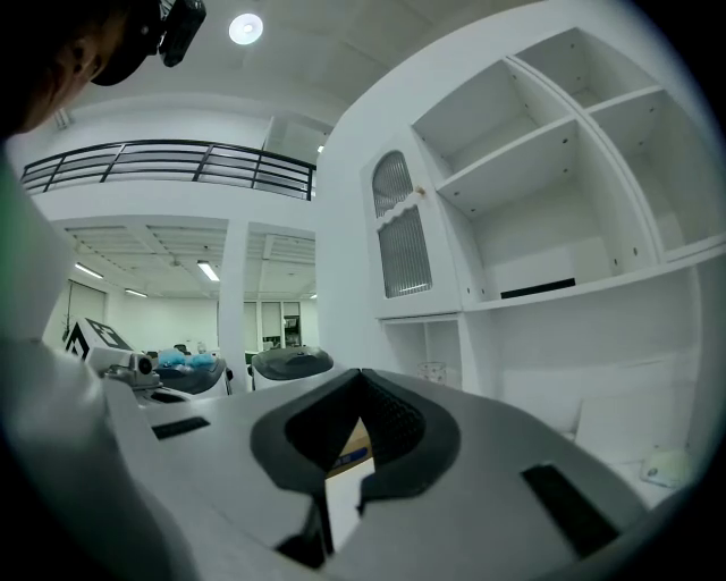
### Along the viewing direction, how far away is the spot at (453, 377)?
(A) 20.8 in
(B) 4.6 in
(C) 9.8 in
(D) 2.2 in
(A) 20.8 in

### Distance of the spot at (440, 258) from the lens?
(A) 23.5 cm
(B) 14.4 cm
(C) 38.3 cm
(C) 38.3 cm

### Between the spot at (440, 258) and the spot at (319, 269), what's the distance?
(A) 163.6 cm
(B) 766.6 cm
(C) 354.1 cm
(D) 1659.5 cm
(A) 163.6 cm

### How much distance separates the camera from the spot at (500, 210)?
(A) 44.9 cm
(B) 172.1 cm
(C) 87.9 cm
(A) 44.9 cm

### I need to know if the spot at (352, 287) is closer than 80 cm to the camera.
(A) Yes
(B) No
(B) No

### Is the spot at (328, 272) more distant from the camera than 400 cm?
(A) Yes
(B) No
(B) No

